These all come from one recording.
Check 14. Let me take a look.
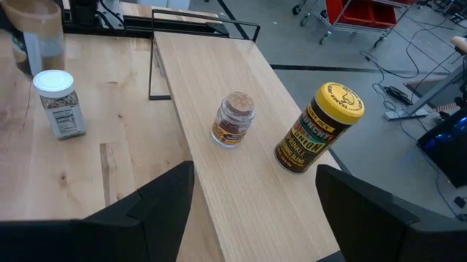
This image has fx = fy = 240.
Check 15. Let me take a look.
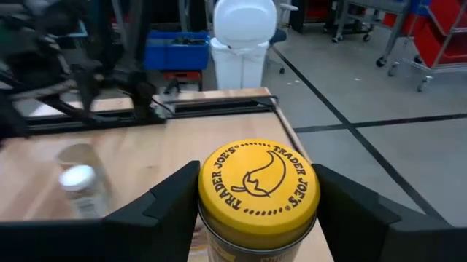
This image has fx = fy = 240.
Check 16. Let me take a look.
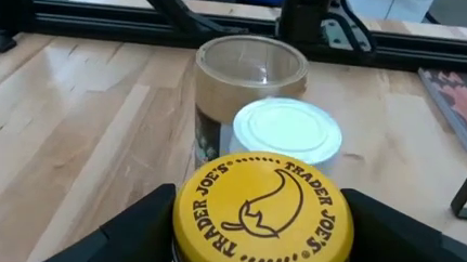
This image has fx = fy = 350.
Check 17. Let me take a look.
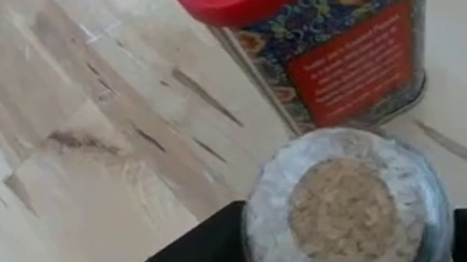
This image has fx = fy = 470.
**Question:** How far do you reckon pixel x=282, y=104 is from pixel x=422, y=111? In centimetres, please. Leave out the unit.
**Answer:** 5

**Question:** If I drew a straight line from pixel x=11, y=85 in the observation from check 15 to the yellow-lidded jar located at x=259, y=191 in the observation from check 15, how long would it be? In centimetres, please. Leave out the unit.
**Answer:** 43

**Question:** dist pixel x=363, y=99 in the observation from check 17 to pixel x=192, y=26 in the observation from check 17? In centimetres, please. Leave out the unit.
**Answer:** 8

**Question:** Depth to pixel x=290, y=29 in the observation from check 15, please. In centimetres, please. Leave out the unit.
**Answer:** 448

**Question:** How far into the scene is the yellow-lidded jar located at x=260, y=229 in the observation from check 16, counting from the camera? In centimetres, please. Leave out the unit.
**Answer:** 9

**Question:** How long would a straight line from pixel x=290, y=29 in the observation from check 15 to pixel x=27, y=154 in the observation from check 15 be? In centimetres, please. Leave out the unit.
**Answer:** 467

